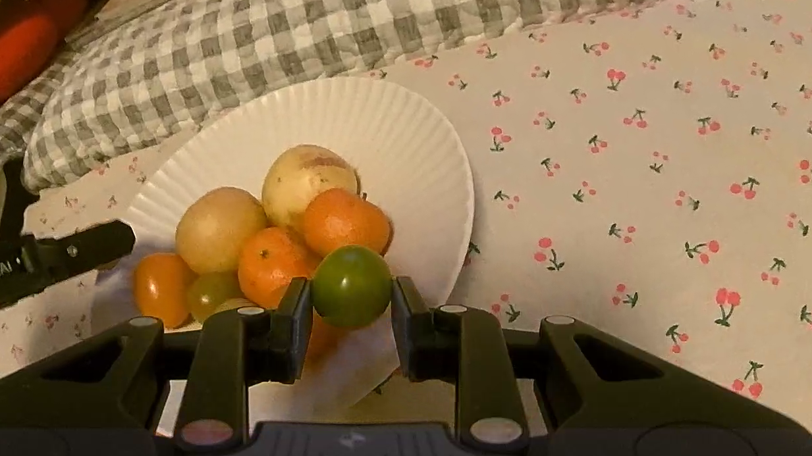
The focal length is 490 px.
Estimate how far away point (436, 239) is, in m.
0.19
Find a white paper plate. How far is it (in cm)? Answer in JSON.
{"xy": [414, 130], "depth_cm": 23.7}
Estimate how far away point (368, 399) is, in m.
0.19
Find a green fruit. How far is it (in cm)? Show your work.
Pixel: (353, 286)
Edges: (351, 245), (351, 329)
Apparent size = 329 - 245 = 84 px
Actual size ≈ 2.4 cm
Distance from the camera = focal length × actual size / apparent size = 490 × 2.4 / 84 = 14.0 cm
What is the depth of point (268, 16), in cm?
36.1
